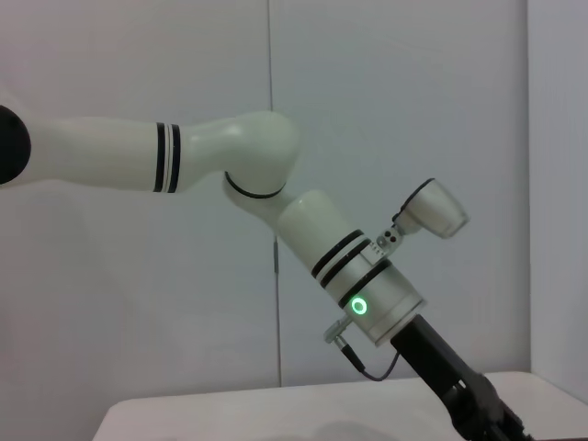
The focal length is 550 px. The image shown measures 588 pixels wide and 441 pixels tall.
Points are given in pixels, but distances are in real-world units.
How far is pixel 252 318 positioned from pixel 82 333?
0.22 metres

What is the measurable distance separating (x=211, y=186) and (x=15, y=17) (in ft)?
1.02

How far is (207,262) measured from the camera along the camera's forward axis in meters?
0.74

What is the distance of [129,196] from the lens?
28.37 inches

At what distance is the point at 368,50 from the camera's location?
74.1cm

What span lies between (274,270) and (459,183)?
11.39 inches

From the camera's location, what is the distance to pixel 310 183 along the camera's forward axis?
0.75 meters

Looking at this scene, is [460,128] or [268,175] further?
[460,128]

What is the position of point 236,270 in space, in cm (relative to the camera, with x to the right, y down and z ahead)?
(-8.6, 6.6, 75.0)

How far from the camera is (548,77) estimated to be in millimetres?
723

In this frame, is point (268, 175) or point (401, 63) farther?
point (401, 63)

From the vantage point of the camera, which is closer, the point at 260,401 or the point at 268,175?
the point at 268,175

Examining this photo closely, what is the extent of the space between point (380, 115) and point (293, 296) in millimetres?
275

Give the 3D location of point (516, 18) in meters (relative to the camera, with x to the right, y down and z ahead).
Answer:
(0.292, -0.274, 0.758)

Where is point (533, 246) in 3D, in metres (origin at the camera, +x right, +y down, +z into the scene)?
(0.323, 0.034, 0.777)

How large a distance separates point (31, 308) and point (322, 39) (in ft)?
1.69

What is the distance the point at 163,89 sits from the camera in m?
0.72

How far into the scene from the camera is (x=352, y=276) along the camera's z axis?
0.45m

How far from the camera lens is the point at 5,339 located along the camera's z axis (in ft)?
2.39

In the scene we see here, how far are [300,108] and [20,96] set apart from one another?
1.155 feet

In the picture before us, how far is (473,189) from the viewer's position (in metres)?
0.79
